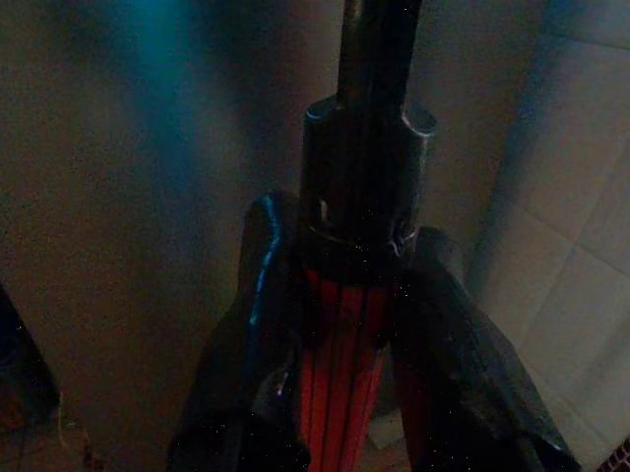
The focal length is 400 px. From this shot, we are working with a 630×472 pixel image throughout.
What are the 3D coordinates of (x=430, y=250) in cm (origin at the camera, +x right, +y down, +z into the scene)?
(2.3, 0.3, 8.2)

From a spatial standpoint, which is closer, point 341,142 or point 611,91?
point 341,142

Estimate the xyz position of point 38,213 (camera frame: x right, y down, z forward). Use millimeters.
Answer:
(-211, -16, 301)

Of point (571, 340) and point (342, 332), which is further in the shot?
point (571, 340)

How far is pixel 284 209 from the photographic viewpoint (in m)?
0.092

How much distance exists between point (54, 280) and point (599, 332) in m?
0.643

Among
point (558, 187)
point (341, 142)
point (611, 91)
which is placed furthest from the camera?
point (558, 187)

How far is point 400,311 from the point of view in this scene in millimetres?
79

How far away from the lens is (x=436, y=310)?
69 mm

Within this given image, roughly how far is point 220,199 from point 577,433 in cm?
63.2

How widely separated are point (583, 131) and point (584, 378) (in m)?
0.349

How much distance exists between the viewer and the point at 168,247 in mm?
360

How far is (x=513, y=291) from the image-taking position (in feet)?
2.191

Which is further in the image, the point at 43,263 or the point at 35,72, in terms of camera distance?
the point at 43,263

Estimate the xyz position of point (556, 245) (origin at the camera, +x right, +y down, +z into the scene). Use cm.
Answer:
(34.5, 1.5, 57.7)

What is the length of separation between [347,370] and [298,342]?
0.027m

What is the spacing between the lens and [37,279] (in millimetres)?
327

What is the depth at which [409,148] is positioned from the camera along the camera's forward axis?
0.063m

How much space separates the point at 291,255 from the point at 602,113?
0.555 meters

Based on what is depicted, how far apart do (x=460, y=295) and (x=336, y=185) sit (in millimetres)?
30

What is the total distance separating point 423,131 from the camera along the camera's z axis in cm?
6.3

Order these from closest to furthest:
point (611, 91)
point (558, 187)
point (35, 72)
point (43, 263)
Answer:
point (35, 72) → point (43, 263) → point (611, 91) → point (558, 187)

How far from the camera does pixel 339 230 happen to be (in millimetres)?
68
